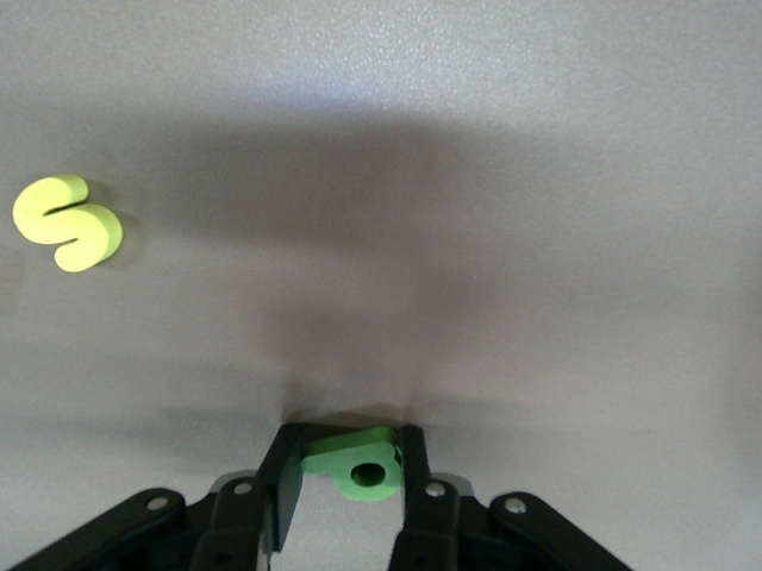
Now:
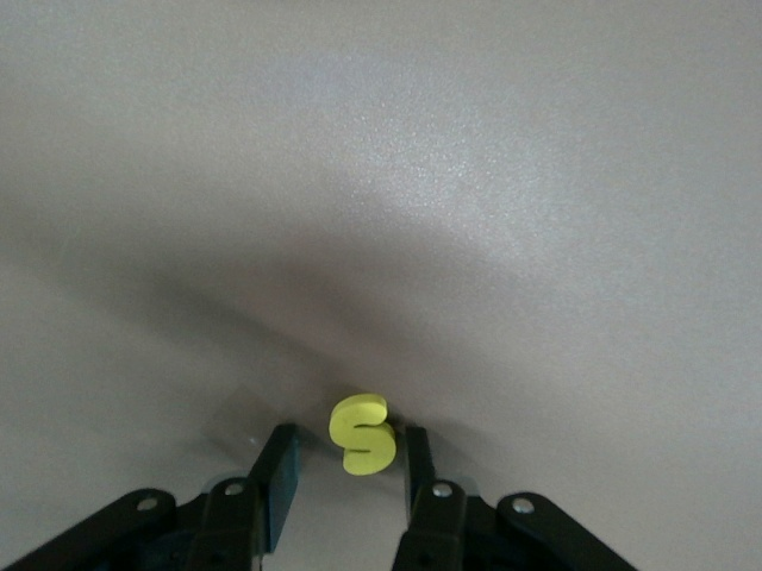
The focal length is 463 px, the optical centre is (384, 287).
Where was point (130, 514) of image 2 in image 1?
on the gripper
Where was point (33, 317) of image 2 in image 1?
out of view
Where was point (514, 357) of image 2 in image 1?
[201, 66]
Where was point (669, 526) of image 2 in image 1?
[485, 226]
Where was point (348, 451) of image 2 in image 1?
[54, 246]
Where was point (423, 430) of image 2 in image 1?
on the gripper
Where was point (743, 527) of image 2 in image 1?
[576, 199]
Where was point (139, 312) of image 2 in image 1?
out of view
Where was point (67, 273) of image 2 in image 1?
out of view
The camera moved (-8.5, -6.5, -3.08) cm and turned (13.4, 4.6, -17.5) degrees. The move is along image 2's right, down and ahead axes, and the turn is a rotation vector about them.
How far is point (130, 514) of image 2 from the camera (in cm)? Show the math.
In image 1: it moves with the camera, so can't triangulate
Depth ≈ 10.2 cm
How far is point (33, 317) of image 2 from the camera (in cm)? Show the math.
In image 1: out of view, so can't triangulate
Depth ≈ 15.0 cm
